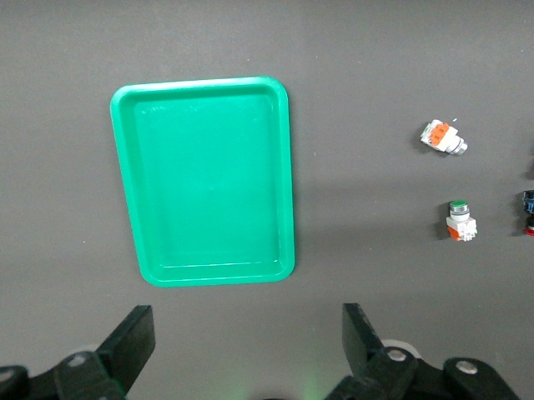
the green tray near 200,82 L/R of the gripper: left
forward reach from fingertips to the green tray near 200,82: 0.329 metres
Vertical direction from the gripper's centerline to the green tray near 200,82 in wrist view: up
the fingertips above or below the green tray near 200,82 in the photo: below
